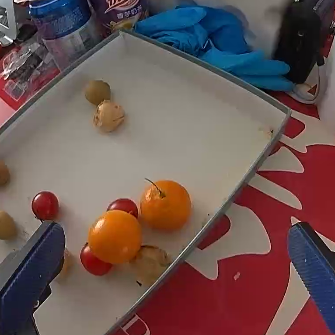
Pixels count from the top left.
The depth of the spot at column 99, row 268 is 17.4 centimetres.
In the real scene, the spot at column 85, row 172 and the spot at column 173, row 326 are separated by 14.4 centimetres, point to point.
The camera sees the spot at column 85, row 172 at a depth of 22.8 centimetres.
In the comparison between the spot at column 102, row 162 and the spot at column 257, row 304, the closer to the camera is the spot at column 257, row 304.
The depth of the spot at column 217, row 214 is 16.3 centimetres.
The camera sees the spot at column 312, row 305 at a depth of 15.3 centimetres.
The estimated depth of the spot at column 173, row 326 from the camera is 16.4 centimetres.
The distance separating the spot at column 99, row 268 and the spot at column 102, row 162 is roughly 9.4 centimetres.
